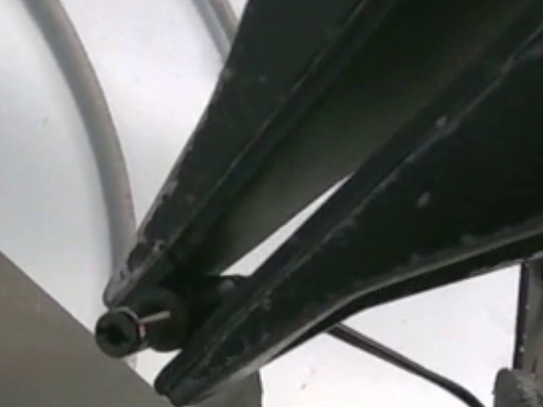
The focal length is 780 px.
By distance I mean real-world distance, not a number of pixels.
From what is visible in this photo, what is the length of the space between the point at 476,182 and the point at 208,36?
0.764 ft

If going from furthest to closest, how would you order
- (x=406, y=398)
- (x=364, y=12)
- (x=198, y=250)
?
(x=406, y=398) > (x=198, y=250) > (x=364, y=12)

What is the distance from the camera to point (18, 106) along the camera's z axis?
23.8 cm

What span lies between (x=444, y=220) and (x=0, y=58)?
0.634ft

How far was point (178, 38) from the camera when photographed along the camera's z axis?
282mm

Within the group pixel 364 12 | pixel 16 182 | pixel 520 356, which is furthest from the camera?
pixel 520 356

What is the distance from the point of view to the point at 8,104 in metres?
0.236

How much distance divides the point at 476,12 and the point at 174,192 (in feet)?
0.130

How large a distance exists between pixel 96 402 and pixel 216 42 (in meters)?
0.146

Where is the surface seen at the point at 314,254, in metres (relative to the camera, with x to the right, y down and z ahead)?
(0.005, 0.006, 0.084)

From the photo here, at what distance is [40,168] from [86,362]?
0.067 m

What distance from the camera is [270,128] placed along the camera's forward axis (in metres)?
0.083

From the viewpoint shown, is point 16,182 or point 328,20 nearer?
point 328,20

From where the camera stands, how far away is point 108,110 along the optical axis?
258 millimetres

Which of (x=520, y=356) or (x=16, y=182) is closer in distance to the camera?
(x=16, y=182)

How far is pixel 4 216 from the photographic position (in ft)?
0.746

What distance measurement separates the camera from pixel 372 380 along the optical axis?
0.308 meters

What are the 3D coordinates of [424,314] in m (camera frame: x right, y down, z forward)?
(0.068, 0.049, 0.339)

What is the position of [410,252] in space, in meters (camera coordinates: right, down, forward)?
(0.014, 0.005, 0.076)

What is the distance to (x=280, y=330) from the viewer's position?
0.090 meters

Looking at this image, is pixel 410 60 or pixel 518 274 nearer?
pixel 410 60

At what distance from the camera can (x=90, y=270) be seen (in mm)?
240
